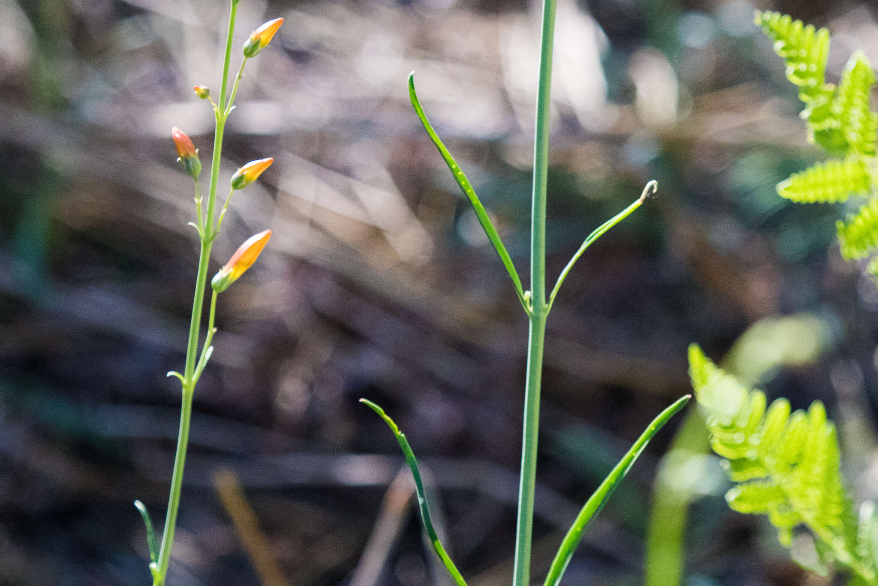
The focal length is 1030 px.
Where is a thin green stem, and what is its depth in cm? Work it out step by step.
Pixel: (207, 340)
Opposite edges: (196, 383), (215, 290)
Size in the image = √((215 - 196)² + (383 - 290)²) = 95 px
Physical size ≈ 2.3 cm
Depth = focal length · physical size / size in the image = 1030 · 2.3 / 95 = 24.9 cm
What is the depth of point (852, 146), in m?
0.244
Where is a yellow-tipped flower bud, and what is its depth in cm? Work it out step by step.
Pixel: (241, 261)
Opposite edges: (213, 289), (269, 230)
Size in the image = √((269 - 213)² + (289 - 230)²) = 81 px
Physical size ≈ 1.9 cm
Depth = focal length · physical size / size in the image = 1030 · 1.9 / 81 = 24.2 cm
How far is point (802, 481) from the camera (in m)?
0.237
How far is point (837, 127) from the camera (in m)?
0.245
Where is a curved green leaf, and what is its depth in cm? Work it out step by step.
Pixel: (470, 194)
Opposite edges: (408, 75), (529, 312)
Size in the image = √((529 - 408)² + (312 - 75)²) = 266 px
Physical size ≈ 5.9 cm
Depth = focal length · physical size / size in the image = 1030 · 5.9 / 266 = 22.8 cm
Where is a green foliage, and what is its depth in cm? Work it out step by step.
Pixel: (828, 182)
Opposite edges: (777, 191), (868, 174)
Size in the image = √((868 - 777)² + (191 - 174)²) = 93 px
Physical size ≈ 2.1 cm
Depth = focal length · physical size / size in the image = 1030 · 2.1 / 93 = 23.3 cm
